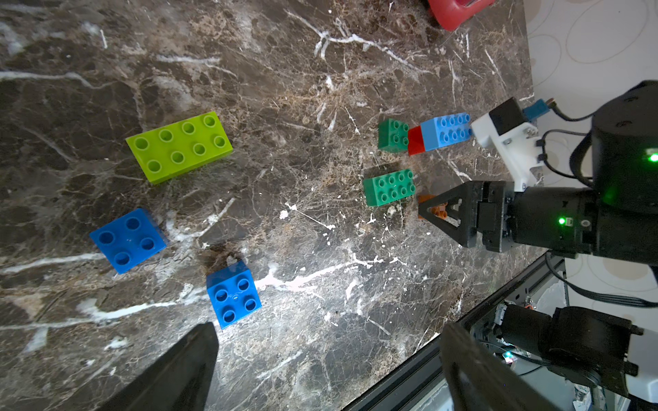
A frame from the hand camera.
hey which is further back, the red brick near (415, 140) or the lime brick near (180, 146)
the red brick
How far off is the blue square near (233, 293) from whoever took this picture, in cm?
17.4 cm
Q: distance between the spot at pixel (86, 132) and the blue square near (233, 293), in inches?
6.0 in
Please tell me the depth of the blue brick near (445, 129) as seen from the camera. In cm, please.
26.6 cm
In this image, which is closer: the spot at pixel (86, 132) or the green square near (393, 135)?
the spot at pixel (86, 132)
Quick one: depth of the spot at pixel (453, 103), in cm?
37.0 cm
